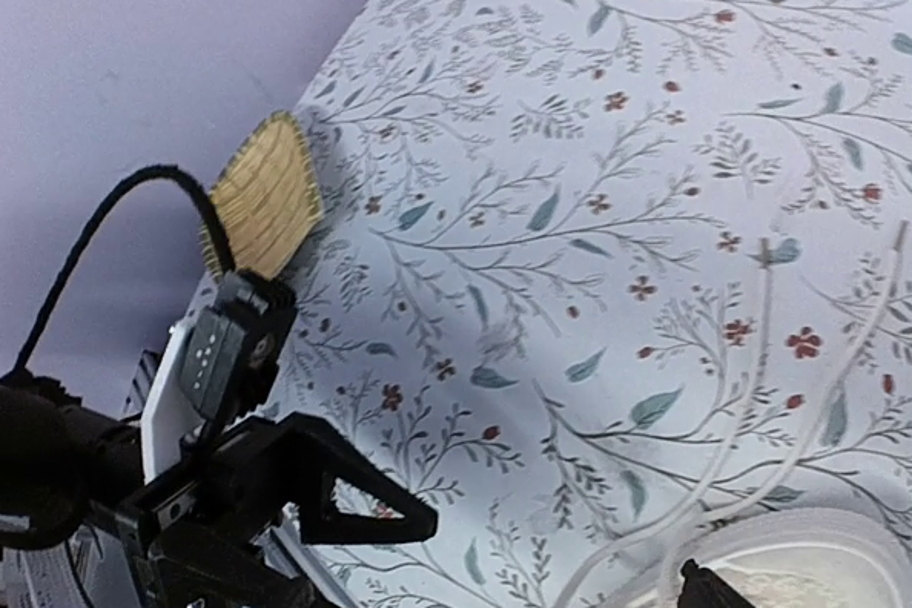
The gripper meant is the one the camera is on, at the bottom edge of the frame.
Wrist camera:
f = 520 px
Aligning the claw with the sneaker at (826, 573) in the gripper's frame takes 12.5 cm right and 6.0 cm down.
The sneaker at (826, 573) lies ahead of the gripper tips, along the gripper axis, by 4.0 cm.
